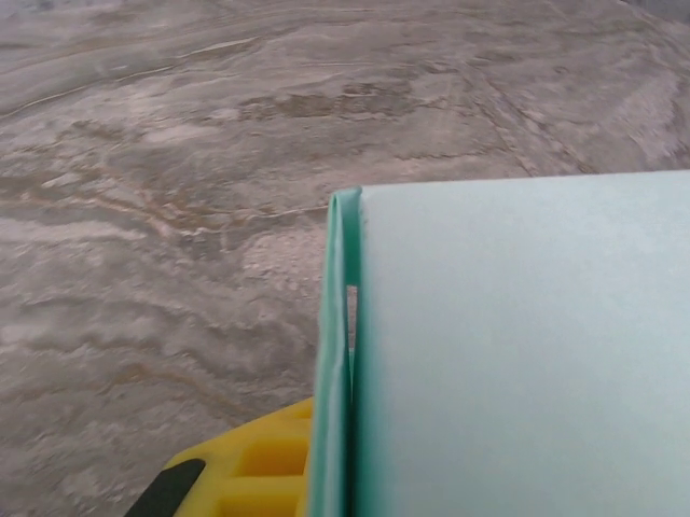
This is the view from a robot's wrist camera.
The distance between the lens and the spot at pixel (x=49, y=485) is 0.12 m.
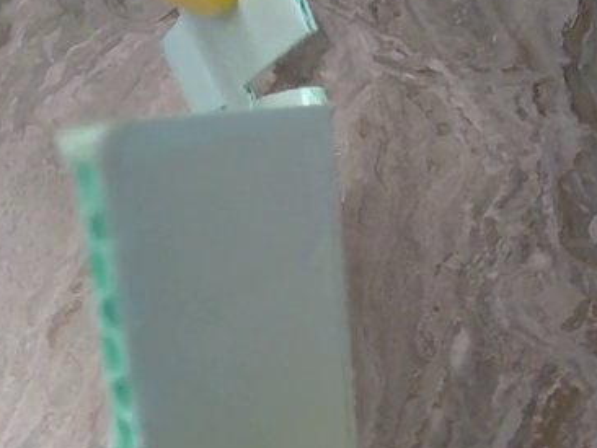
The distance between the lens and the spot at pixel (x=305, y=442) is 0.07 m.
